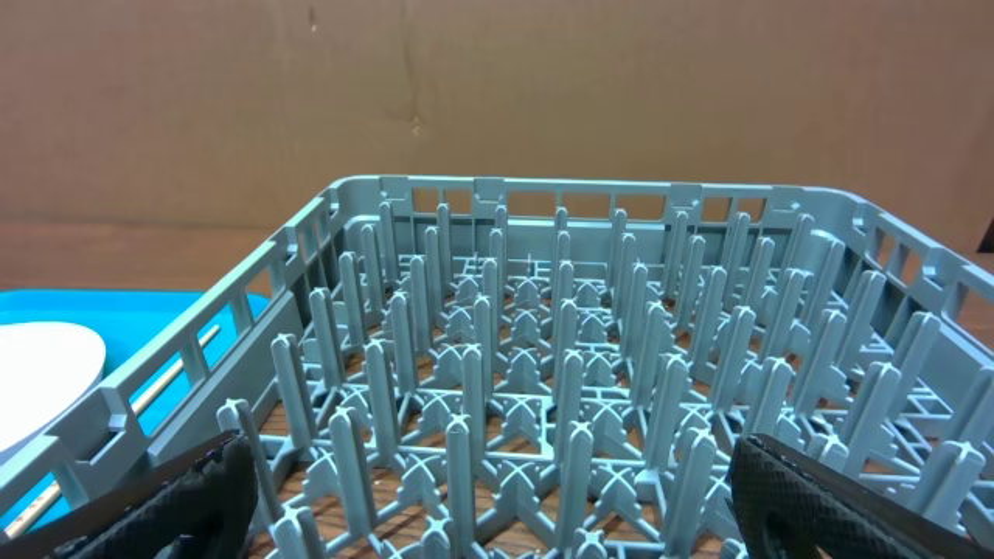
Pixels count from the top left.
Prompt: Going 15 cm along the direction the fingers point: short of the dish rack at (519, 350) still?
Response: Yes

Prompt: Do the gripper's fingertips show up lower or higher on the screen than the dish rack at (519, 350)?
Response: Lower

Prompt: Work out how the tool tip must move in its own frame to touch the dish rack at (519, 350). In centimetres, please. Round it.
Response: 2 cm right, 13 cm down and 24 cm forward

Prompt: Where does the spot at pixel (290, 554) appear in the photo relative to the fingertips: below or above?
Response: Below

